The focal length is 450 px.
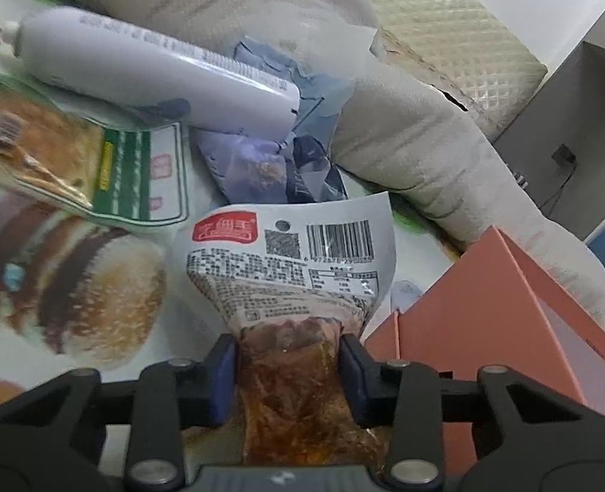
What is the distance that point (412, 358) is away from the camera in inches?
9.47

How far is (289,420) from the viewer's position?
124mm

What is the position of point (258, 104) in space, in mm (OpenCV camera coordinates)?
(-32, -106, 320)

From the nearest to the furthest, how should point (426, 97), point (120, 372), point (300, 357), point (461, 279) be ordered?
point (300, 357)
point (120, 372)
point (461, 279)
point (426, 97)

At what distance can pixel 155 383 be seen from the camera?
0.085m

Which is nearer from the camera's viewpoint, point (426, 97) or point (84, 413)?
point (84, 413)

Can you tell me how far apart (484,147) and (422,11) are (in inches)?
48.30

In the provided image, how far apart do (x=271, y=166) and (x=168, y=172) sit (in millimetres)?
70

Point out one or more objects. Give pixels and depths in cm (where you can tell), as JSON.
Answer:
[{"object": "green packet", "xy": [55, 153], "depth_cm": 23.0}, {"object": "orange box", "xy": [518, 321], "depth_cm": 18.0}, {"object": "barcode", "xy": [341, 241]}]

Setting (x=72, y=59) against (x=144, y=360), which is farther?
(x=72, y=59)

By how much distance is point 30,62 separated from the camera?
25.5 cm

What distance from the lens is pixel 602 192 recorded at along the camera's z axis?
5.147ft

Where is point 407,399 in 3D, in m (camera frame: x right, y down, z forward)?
(0.021, 0.030, 0.081)

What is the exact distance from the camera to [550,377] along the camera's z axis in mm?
133

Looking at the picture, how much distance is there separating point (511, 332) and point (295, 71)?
339mm

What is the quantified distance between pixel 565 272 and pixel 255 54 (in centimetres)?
54.3

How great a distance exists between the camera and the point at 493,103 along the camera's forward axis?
1705mm

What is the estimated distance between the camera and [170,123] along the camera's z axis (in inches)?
12.57
